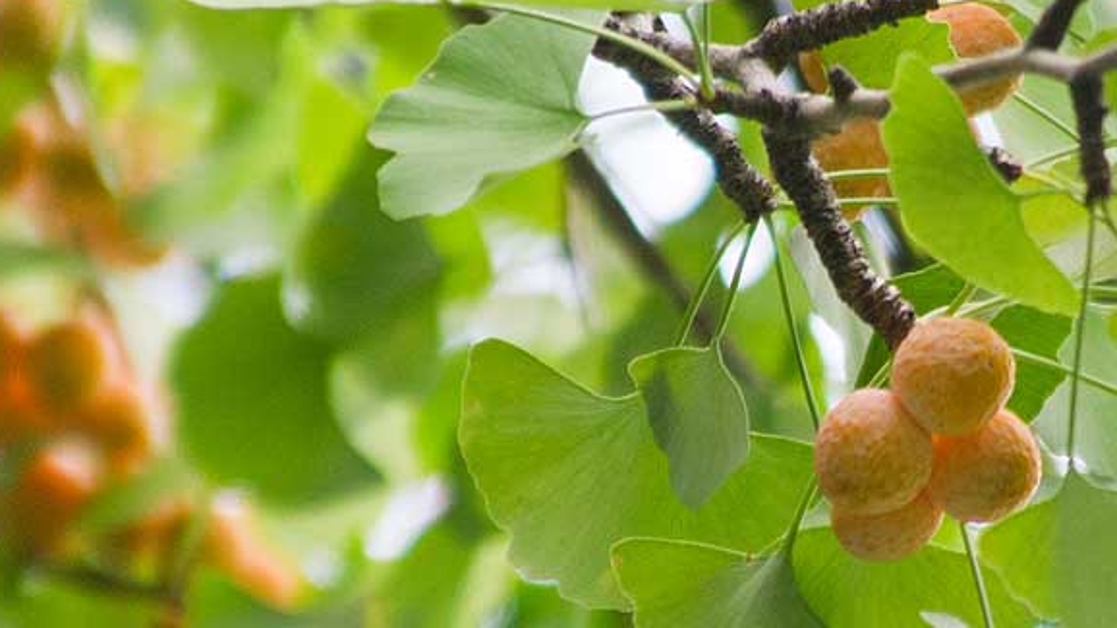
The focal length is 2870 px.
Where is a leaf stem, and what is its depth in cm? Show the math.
Position in the image: (1079, 337)
Edge pixels: (1071, 470), (1092, 207)
Size in the image = √((1092 − 1071)² + (470 − 207)²) = 264 px
Actual size ≈ 5.0 cm
Distance from the camera = focal length × actual size / size in the image = 2870 × 5.0 / 264 = 54.4 cm
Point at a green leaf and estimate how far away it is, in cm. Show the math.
Position in the image: (600, 476)
Edge pixels: (460, 433), (781, 530)
Size in the image = √((781 − 460)² + (530 − 433)²) = 335 px
Actual size ≈ 7.2 cm
Distance from the camera = focal length × actual size / size in the image = 2870 × 7.2 / 335 = 61.7 cm
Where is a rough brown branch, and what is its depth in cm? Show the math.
Position in the image: (837, 238)
Edge pixels: (772, 132), (899, 341)
Size in the image = √((899 − 772)² + (341 − 132)²) = 245 px
Actual size ≈ 4.9 cm
Distance from the camera = focal length × actual size / size in the image = 2870 × 4.9 / 245 = 57.4 cm
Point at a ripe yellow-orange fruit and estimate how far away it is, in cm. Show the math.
Position in the image: (870, 455)
Edge pixels: (868, 389), (872, 514)
Size in the image = √((872 − 868)² + (514 − 389)²) = 125 px
Actual size ≈ 2.4 cm
Distance from the camera = focal length × actual size / size in the image = 2870 × 2.4 / 125 = 55.1 cm
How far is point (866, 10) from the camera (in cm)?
57.0
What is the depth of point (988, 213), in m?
0.517
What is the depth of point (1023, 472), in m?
0.547
